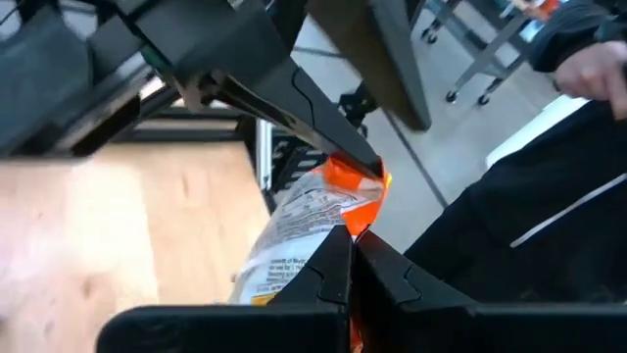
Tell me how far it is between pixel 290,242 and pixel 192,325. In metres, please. It's about 0.078 m.
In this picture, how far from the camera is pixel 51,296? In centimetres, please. About 35.4 cm from the camera.
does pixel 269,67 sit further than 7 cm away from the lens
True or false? True
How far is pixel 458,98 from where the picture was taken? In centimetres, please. About 348.8 cm.
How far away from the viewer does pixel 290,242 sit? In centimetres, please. Roughly 11.3 cm.
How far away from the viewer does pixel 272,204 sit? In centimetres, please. I'd estimate 56.0 cm.
